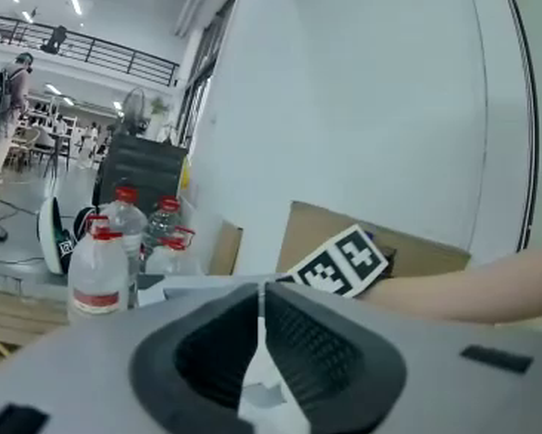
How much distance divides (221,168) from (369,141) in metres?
1.143

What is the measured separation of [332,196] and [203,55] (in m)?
5.369

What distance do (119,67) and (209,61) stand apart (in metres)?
3.763

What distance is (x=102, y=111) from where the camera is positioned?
5134mm

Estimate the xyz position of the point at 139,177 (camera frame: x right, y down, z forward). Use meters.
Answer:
(-0.803, -0.223, 1.223)

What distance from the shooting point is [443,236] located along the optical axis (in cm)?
44.1

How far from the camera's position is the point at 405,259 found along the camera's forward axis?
19.73 inches

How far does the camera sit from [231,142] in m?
1.447

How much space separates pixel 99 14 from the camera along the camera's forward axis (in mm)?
3480

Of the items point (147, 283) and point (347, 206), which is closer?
point (147, 283)

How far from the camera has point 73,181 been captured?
9.758ft

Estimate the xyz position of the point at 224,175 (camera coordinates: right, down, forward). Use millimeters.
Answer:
(-320, -280, 1485)

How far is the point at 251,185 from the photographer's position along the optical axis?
1176 millimetres

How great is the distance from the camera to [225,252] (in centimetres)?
123.8

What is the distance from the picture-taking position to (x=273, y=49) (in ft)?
3.657

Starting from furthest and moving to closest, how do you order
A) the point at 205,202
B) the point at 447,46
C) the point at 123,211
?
1. the point at 205,202
2. the point at 123,211
3. the point at 447,46

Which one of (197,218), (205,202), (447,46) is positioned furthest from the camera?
(205,202)

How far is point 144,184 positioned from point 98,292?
713 mm

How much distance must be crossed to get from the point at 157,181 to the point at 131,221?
0.339 metres

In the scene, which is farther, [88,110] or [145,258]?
[88,110]

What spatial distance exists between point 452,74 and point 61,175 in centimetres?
504.0

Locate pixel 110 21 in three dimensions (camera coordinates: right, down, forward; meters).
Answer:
(-4.424, -5.142, 3.741)

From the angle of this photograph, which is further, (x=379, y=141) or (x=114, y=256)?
(x=114, y=256)
